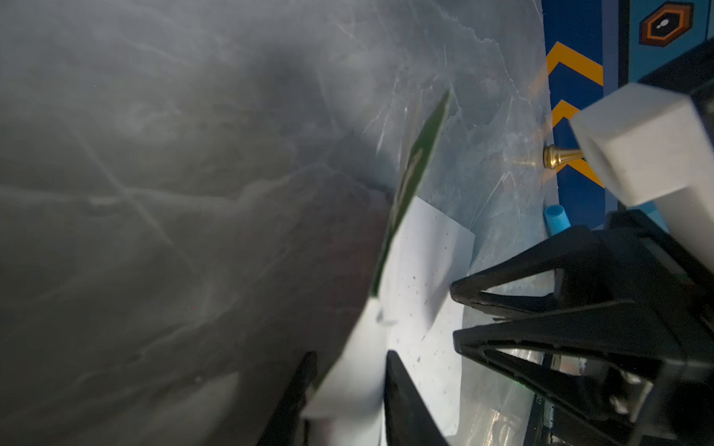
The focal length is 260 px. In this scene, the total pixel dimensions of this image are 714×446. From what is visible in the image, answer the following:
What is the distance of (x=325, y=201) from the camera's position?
0.328 ft

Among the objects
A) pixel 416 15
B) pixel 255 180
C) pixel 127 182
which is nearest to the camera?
pixel 127 182

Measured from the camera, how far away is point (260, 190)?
0.082m

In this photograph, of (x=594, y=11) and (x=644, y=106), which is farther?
(x=594, y=11)

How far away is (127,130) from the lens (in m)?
0.059

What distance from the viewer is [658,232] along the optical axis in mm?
135

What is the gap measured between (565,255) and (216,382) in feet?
0.571

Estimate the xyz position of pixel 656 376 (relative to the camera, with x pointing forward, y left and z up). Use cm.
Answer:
(10.3, -11.5, -5.5)

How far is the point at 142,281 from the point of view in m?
0.062

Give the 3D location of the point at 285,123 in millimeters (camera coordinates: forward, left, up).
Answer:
(87, 24, 32)

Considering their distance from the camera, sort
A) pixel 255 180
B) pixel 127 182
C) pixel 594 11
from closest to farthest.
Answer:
pixel 127 182, pixel 255 180, pixel 594 11

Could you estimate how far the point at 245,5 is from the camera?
3.02 inches

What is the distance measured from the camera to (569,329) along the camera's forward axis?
11.5 centimetres

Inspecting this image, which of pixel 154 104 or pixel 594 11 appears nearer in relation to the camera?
pixel 154 104

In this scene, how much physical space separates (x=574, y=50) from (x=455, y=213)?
1.321 ft

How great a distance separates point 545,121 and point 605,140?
1.056ft

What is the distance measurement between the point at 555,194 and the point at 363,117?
1.407ft

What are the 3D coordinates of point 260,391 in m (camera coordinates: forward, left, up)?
(0.085, 0.031, -0.051)

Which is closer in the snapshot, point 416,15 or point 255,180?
point 255,180

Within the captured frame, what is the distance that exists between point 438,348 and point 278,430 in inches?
5.08

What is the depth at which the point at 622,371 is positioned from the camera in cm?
11.8

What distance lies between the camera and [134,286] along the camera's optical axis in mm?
61

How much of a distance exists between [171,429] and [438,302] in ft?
0.456
